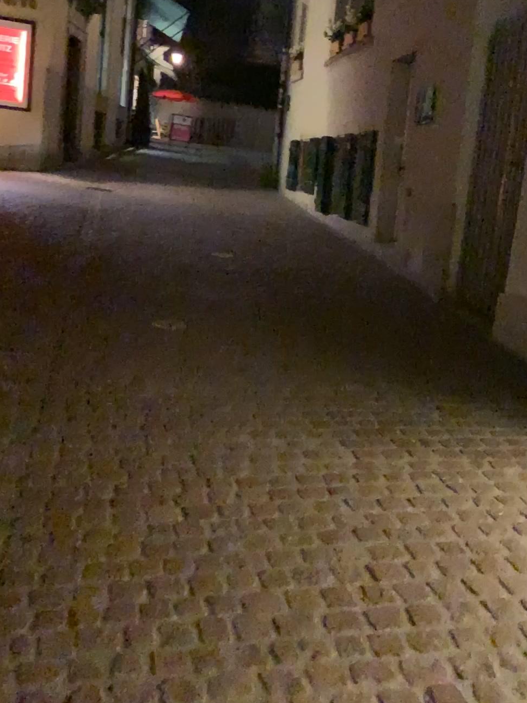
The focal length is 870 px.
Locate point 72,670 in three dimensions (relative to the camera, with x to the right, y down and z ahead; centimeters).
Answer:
(-44, 73, 209)

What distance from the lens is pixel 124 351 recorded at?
4583 millimetres

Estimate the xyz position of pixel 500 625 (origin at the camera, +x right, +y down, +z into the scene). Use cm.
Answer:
(63, 72, 232)

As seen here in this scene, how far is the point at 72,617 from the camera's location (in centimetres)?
229

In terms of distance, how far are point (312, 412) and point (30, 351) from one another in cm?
153

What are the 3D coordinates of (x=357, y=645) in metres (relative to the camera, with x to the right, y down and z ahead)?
(0.24, 0.73, 2.22)

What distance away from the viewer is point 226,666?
212cm

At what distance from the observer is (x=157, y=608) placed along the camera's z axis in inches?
92.1

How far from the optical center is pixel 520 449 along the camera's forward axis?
11.7 ft

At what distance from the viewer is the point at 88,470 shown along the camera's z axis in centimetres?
316

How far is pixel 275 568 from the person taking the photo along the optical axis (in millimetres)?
2559

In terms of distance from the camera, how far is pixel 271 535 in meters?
2.75

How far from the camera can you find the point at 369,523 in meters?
2.85
